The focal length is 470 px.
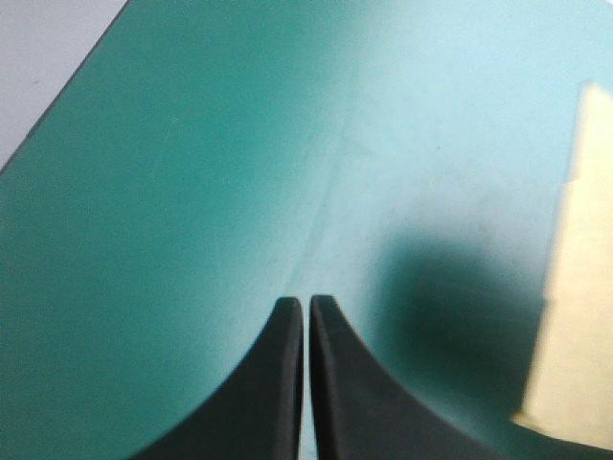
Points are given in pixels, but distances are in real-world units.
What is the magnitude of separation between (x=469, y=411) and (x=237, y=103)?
10.52 inches

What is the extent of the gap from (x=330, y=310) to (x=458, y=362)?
260 mm

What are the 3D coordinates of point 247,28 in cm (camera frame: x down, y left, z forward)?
(-13.6, 4.2, 36.2)

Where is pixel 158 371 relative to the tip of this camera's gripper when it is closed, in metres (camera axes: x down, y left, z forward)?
(0.066, 0.087, 0.162)

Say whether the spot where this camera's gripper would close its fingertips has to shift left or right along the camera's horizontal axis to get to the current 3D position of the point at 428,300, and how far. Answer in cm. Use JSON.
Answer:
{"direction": "right", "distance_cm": 8.8}

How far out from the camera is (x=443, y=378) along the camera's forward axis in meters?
0.325

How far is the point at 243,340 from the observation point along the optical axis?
29.9cm

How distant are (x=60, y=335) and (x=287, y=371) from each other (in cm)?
24.0

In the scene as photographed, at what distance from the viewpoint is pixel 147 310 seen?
11.41 inches

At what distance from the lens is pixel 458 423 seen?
1.048ft

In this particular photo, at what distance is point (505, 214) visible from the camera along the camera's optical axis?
1.208ft

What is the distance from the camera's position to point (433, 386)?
1.057ft

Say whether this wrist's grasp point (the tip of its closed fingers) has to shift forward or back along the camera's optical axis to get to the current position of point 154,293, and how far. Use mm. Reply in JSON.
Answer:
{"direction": "forward", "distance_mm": 173}

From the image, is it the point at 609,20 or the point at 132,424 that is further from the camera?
the point at 609,20

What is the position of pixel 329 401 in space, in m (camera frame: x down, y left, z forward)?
(0.031, -0.004, 0.075)

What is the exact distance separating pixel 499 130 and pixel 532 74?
0.219ft

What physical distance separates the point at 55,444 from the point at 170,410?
0.200 ft

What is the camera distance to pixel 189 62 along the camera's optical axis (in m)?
0.343

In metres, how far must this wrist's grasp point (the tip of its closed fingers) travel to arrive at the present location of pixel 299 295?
0.198

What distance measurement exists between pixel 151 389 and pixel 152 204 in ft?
0.370

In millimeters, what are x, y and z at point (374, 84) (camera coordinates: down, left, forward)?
(-96, -57, 373)

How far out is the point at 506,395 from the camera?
332 mm

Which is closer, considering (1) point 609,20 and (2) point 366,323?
(2) point 366,323

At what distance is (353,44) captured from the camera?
37.9cm
